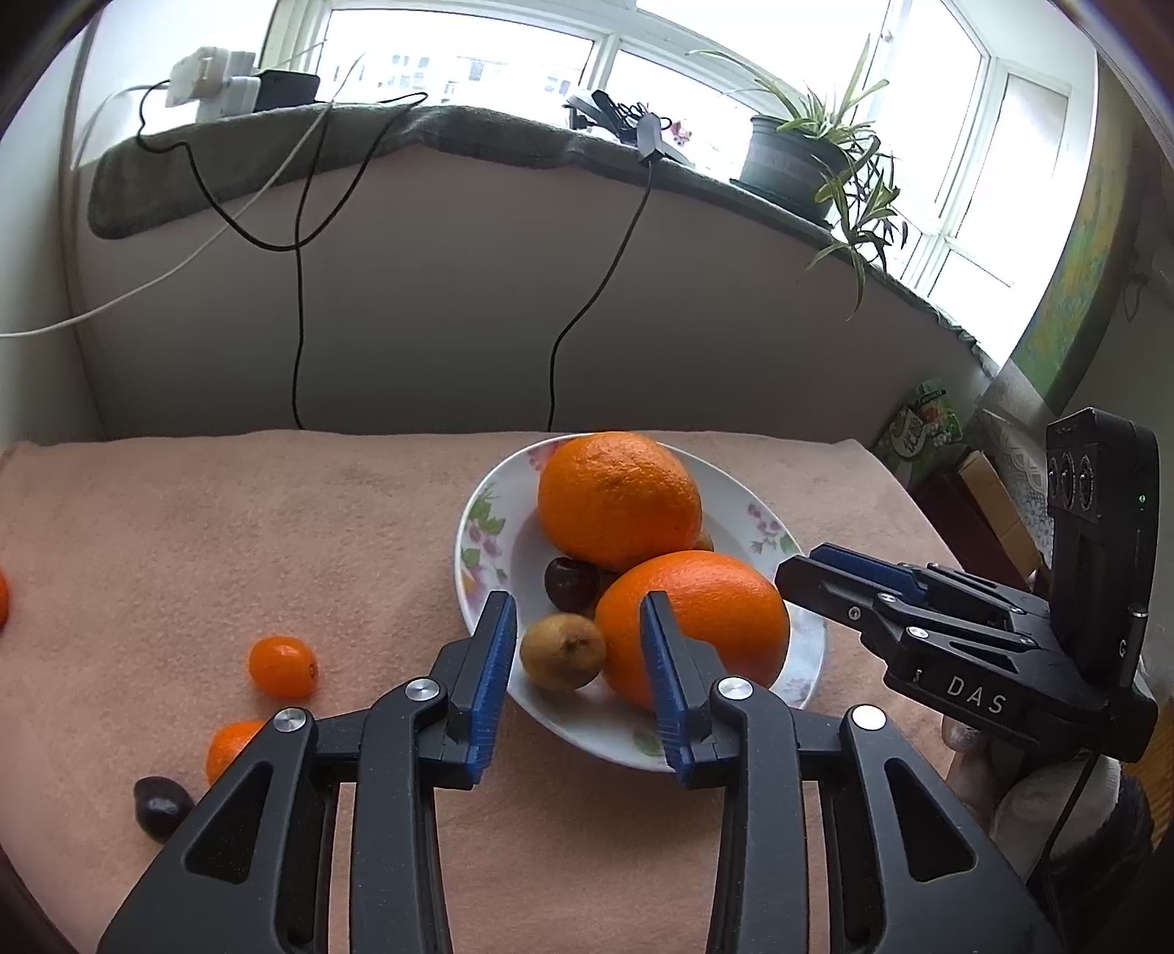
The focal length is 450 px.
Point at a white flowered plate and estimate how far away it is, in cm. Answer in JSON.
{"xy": [800, 658], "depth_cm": 17.9}
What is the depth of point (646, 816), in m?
0.138
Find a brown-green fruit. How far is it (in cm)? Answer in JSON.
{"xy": [563, 652], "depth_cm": 13.2}
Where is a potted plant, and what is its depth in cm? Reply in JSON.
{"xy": [799, 158], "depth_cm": 37.2}
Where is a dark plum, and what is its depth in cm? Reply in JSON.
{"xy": [571, 585], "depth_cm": 18.6}
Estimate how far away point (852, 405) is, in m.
0.631
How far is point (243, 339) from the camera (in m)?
0.289
